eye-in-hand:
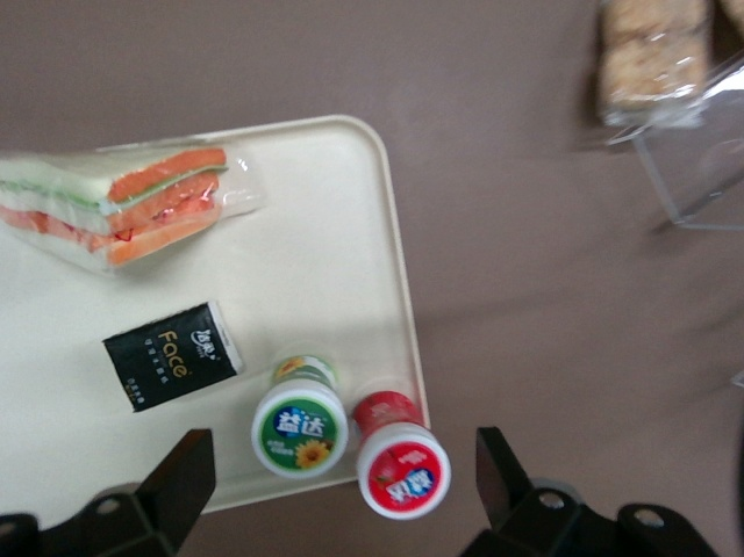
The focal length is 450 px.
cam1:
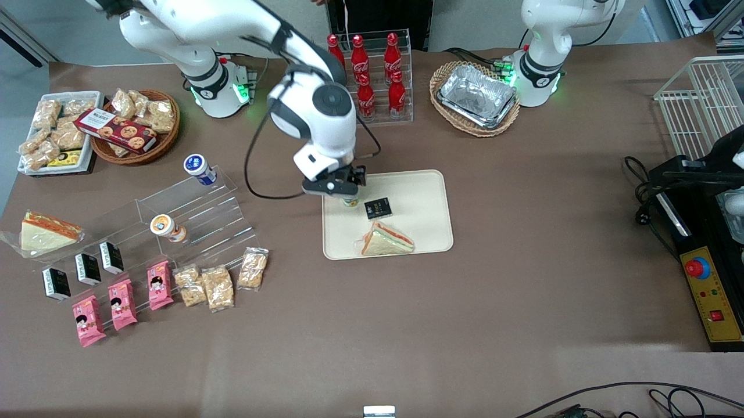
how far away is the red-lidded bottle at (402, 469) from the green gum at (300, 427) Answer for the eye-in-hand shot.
67 mm
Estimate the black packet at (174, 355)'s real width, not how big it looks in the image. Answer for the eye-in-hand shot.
73 mm
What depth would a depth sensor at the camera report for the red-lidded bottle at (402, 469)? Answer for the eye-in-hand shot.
265 mm
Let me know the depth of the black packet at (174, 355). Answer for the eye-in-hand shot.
296 mm
